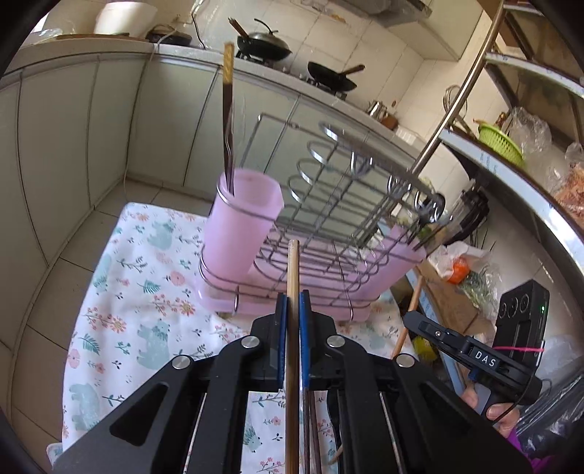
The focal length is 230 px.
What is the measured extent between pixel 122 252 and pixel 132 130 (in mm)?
977

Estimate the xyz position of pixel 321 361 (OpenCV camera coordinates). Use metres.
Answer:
(0.010, 0.044, 0.073)

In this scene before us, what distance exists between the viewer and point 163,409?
1.70 inches

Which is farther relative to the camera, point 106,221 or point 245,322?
point 106,221

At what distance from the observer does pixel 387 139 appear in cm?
100.5

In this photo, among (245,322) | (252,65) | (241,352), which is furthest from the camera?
(252,65)

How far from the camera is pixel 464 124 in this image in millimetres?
532

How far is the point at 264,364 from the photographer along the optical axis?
0.073 meters

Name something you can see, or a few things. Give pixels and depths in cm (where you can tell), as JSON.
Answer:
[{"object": "tray", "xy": [268, 295], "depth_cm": 27.0}, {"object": "cup", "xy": [243, 219], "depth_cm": 17.9}, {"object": "chopstick", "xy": [293, 277], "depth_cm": 13.2}, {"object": "shiny silver wire rack", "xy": [347, 204]}, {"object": "cloth", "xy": [139, 310], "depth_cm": 21.0}]

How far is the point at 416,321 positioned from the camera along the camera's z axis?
18.0 cm

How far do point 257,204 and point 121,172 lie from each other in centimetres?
117.3

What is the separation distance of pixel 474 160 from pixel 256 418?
71.1 cm

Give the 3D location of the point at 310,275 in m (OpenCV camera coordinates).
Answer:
(0.026, 0.050, 0.328)

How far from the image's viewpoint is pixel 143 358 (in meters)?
0.174

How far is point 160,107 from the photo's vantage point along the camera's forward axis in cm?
77.1

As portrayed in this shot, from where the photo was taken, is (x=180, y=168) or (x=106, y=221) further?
(x=180, y=168)

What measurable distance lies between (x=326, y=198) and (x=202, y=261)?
41.86 inches

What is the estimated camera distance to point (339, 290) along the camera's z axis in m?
0.328
